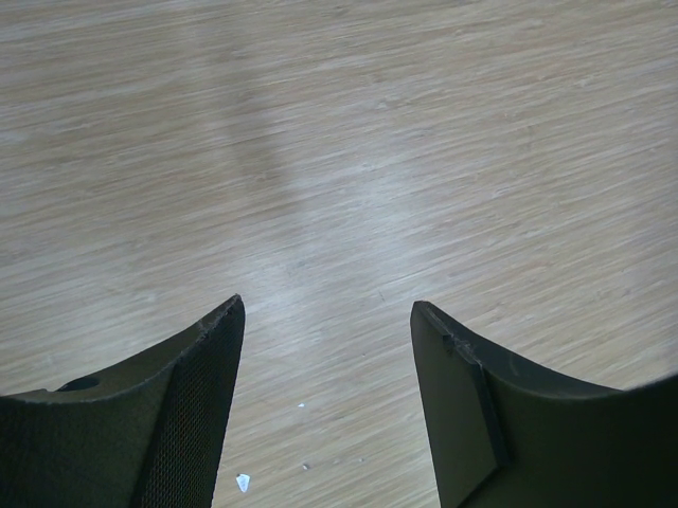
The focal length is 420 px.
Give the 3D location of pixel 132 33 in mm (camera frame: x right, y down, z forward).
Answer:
(-106, -114, 211)

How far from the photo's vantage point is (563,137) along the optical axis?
12.24 inches

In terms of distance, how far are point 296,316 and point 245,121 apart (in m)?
0.128

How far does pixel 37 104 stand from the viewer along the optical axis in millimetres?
206

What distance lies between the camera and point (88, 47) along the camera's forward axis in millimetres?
207

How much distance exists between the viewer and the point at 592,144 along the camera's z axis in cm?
32.2

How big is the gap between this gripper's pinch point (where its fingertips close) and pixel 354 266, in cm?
13.6

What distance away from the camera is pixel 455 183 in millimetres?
292

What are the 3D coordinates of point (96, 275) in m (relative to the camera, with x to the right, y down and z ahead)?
(-0.138, 0.011, 0.235)

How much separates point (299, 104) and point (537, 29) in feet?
0.577

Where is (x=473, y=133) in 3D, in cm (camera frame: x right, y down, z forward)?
(9.2, -8.5, 28.6)

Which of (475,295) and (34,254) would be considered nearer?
(34,254)

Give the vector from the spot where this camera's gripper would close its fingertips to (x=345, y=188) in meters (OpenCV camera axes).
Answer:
(0.007, -0.062, 0.119)

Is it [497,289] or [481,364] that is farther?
[497,289]

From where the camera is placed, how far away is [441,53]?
26.5 cm

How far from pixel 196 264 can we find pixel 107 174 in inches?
2.70

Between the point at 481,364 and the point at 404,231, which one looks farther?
the point at 404,231

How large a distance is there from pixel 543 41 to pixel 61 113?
30.3cm

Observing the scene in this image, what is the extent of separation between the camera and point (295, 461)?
31.0 cm

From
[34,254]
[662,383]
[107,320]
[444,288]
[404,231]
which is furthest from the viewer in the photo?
[444,288]

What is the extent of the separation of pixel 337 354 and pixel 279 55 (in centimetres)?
19.7

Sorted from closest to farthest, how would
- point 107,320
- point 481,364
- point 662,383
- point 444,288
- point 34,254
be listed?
point 662,383 → point 481,364 → point 34,254 → point 107,320 → point 444,288

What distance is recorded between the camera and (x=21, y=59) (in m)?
0.200

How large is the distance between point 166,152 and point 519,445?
0.224 metres

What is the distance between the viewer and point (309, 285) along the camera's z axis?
27.8 centimetres

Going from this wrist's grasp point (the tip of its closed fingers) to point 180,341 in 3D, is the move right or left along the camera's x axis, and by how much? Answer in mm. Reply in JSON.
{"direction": "left", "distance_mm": 36}

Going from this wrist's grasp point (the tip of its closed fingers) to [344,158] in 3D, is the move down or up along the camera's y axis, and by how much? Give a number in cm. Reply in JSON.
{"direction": "up", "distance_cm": 8.0}
